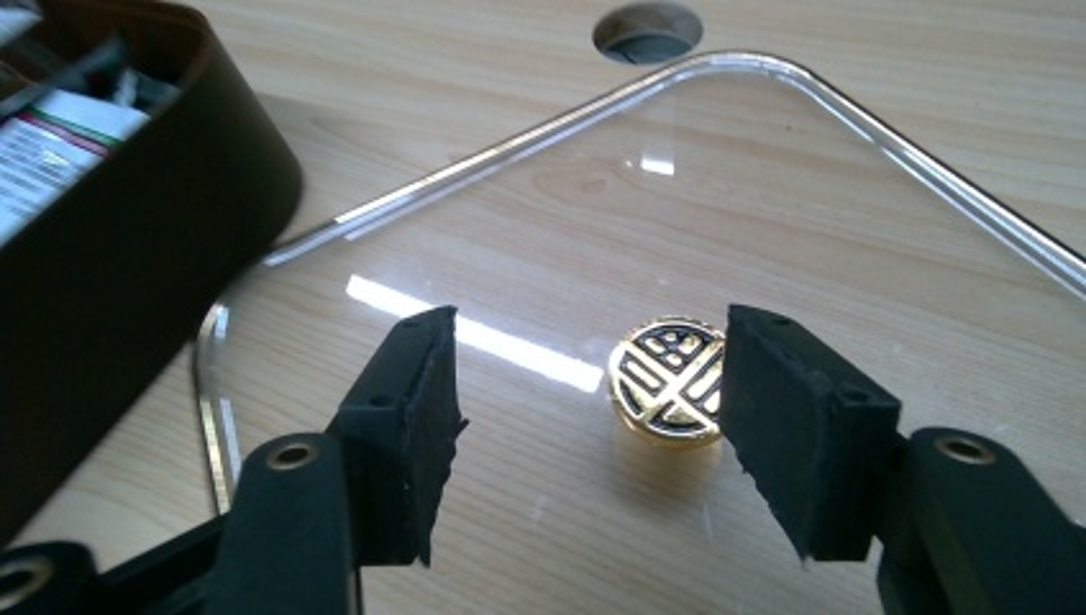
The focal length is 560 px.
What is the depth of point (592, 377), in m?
0.17
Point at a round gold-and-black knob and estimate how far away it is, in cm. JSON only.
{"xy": [667, 383], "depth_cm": 14.1}
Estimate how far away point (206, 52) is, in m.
0.17
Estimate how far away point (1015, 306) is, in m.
0.16
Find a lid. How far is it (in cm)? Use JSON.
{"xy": [715, 203], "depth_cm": 19.6}
